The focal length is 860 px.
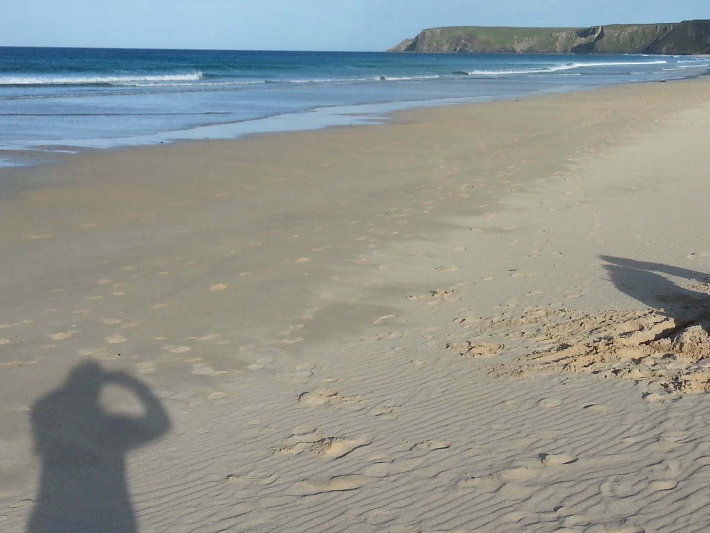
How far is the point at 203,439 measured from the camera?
5354mm

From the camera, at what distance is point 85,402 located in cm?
599

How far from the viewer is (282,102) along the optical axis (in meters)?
33.9

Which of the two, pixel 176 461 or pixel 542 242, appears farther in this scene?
pixel 542 242

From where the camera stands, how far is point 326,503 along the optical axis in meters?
4.44

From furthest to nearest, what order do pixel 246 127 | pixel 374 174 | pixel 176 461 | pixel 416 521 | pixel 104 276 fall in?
pixel 246 127
pixel 374 174
pixel 104 276
pixel 176 461
pixel 416 521

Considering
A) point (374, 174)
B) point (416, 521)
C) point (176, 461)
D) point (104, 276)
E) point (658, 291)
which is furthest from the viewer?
point (374, 174)

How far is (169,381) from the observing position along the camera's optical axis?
6255 millimetres

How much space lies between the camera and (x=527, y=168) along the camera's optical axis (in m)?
14.3

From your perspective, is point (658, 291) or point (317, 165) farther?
point (317, 165)

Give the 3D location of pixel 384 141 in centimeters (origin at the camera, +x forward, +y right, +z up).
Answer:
(1887, 66, 277)

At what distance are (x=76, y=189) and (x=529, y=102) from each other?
2023 cm

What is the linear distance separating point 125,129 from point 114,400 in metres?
18.4

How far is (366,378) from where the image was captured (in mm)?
6050

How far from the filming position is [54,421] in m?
5.73

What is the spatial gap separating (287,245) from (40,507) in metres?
5.27

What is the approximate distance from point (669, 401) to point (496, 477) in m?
1.36

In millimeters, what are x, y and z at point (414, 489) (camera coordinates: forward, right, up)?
(4479, 319, -1118)

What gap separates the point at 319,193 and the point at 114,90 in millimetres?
34587

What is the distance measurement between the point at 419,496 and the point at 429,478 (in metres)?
0.19

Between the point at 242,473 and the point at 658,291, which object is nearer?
the point at 242,473

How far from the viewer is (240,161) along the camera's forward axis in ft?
53.0

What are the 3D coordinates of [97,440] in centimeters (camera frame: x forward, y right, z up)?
(549, -148, -100)
